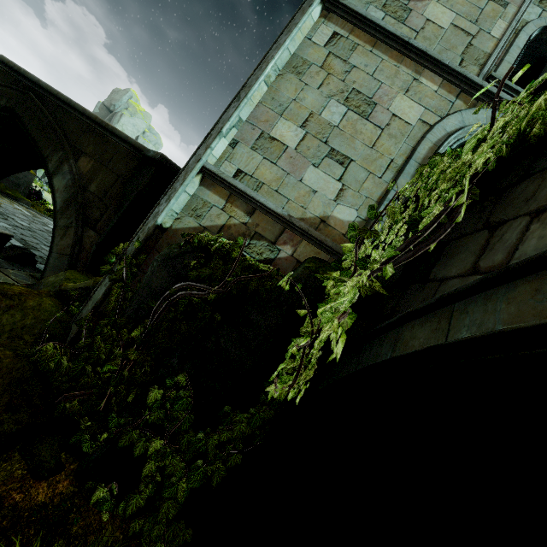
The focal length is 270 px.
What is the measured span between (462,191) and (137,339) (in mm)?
4431

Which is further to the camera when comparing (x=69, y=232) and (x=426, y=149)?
(x=69, y=232)

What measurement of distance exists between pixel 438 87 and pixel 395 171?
2079 millimetres

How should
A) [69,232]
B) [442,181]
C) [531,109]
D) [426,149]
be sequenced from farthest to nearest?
[69,232] > [426,149] > [442,181] > [531,109]

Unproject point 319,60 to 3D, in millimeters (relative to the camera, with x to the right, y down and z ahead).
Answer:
(955, -4456, 5715)

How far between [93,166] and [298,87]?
6.23 m

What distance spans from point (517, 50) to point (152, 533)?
1105 cm

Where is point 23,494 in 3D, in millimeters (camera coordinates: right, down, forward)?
(-2890, 2554, 3162)

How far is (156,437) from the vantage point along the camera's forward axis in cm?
361

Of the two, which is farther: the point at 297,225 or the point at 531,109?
the point at 297,225

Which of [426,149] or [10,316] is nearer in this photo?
[10,316]

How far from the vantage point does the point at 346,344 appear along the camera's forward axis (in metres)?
3.26

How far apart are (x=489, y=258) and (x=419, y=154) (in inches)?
182

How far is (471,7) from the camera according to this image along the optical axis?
20.2ft

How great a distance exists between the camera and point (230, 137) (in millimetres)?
5473

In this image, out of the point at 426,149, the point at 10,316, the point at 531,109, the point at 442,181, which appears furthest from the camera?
the point at 426,149

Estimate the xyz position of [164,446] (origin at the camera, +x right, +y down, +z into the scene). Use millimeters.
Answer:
(-1402, 2226, 3518)

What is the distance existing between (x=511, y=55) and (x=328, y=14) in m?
4.20

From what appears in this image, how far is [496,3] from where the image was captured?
6180 millimetres

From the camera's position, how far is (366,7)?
6.11 m

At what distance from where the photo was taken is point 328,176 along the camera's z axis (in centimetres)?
546

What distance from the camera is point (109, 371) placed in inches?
162

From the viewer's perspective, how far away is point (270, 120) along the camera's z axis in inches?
219
